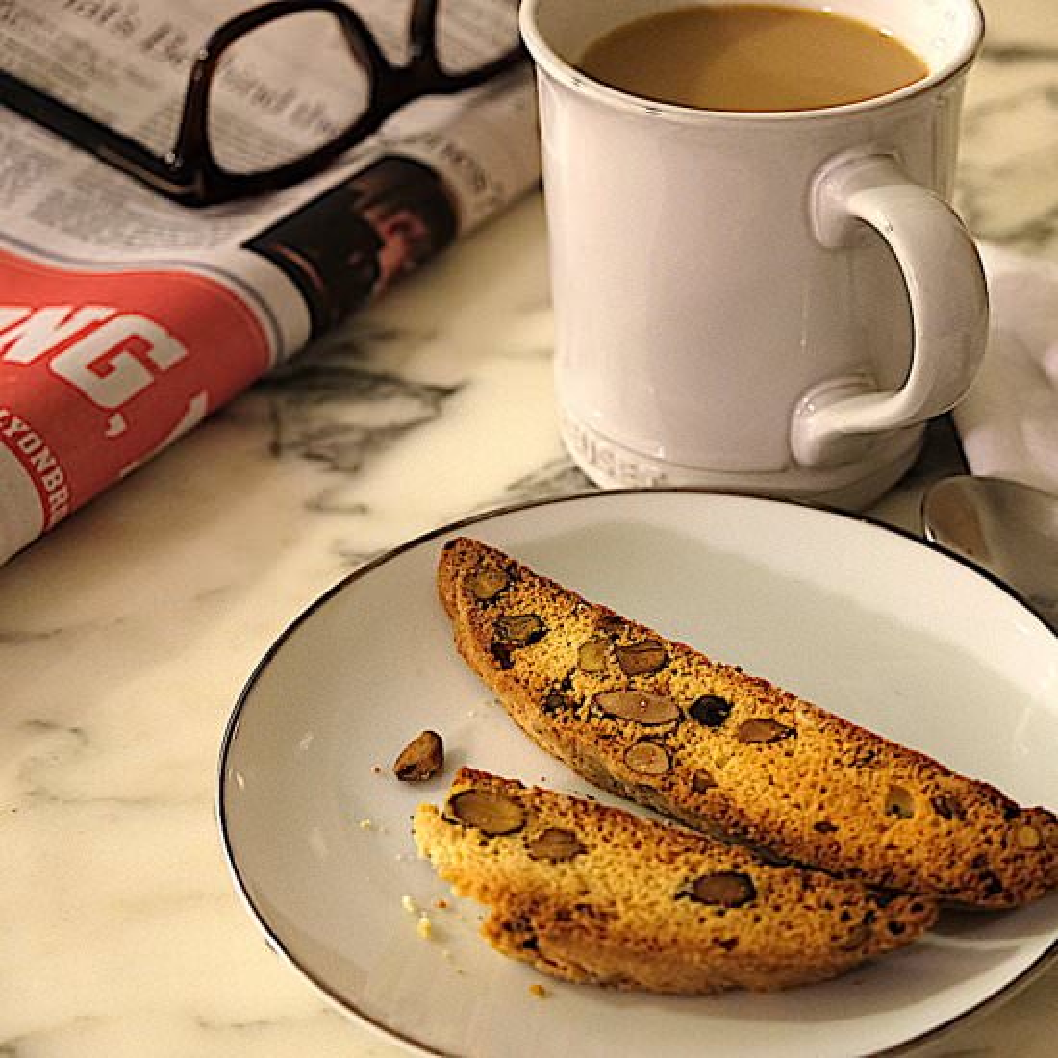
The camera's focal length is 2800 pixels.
- What length does the mug handle have?
- 6.2 cm
- Tell me the distance from the viewpoint to the mug handle.
- 58.9 cm
